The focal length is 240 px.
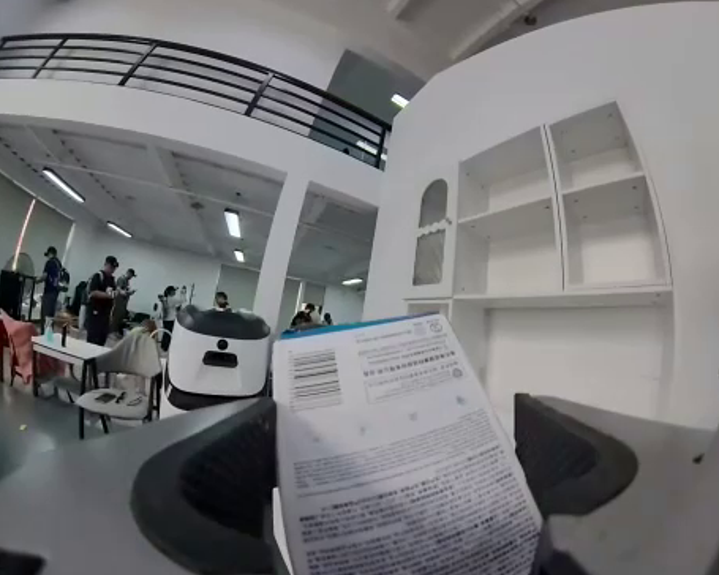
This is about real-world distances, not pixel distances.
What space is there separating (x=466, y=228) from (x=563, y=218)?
413 mm

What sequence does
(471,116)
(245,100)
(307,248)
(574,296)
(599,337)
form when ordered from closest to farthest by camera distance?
(574,296), (599,337), (471,116), (245,100), (307,248)

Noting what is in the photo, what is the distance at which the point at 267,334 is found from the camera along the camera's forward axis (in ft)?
4.322

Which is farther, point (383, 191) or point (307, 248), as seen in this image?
point (307, 248)

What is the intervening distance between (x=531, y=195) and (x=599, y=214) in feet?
1.119

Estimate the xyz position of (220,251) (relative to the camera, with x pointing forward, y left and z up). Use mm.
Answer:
(4770, 2958, 739)

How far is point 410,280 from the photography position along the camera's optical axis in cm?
108.7

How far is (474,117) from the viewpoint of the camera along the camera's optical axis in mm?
1300

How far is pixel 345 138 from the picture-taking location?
103.74 inches

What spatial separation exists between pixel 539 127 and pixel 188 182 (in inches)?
146.48

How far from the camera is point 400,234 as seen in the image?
1.888 metres

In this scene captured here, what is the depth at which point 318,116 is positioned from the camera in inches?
91.86

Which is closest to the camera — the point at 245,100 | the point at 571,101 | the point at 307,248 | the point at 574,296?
the point at 574,296

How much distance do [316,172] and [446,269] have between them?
5.774 feet

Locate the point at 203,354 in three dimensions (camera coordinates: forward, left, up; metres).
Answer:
(1.049, 0.758, -0.320)

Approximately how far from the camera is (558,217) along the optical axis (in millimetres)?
547

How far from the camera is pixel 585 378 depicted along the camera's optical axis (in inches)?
22.69

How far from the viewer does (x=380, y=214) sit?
7.602 ft

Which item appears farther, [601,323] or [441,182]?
[441,182]

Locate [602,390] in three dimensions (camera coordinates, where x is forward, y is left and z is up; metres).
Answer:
(0.511, -0.787, -0.353)

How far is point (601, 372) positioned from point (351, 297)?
488.6 centimetres

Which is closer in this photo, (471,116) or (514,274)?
(514,274)

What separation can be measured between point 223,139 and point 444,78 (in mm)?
2085
